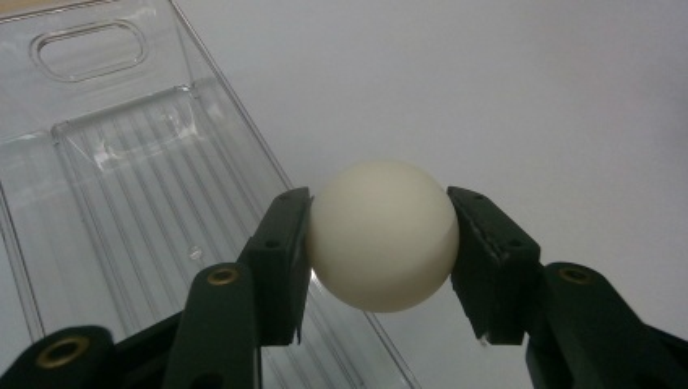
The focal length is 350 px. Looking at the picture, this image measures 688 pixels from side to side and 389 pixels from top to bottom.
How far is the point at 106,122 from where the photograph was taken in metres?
0.233

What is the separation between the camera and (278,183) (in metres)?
0.233

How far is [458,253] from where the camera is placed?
78 millimetres

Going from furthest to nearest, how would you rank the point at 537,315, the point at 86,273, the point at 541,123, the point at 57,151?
the point at 541,123 > the point at 57,151 > the point at 86,273 > the point at 537,315

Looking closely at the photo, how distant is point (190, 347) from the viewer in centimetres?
5.0

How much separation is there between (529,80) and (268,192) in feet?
0.833

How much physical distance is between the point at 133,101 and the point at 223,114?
6.1 cm

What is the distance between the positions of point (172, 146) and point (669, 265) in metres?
0.356

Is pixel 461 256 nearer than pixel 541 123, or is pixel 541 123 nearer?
pixel 461 256

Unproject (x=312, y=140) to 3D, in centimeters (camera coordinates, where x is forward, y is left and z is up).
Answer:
(25.2, 2.3, 3.9)

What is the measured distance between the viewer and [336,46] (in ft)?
0.974

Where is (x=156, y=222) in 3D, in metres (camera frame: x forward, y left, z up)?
(0.209, 0.112, -0.017)

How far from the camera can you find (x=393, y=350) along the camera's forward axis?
0.648ft

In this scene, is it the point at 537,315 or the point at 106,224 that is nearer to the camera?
the point at 537,315

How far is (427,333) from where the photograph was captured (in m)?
0.204

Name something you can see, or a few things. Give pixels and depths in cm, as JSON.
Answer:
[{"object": "white ball", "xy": [382, 235], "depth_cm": 7.1}, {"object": "ribbed bin floor", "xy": [138, 201], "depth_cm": 21.3}]

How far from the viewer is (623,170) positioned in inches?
11.18

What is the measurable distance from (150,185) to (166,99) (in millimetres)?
68
